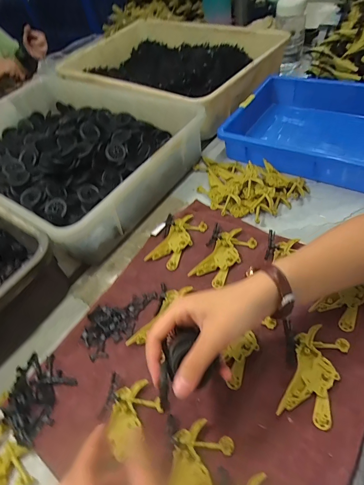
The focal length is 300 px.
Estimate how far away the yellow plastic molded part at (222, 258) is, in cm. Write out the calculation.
Opposite edges: (253, 238), (213, 288)
True size ≈ 9.4 cm
Size in pixels = √((253 − 213)² + (288 − 238)²) = 64 px
Distance from the camera = focal length × true size ÷ size in pixels = 300 × 9.4 ÷ 64 = 44.1 cm
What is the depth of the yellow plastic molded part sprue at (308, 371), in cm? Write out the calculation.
Opposite edges: (340, 337), (317, 428)
True size ≈ 10.0 cm
Size in pixels = √((340 − 317)² + (428 − 337)²) = 94 px
Distance from the camera = focal length × true size ÷ size in pixels = 300 × 10.0 ÷ 94 = 31.9 cm
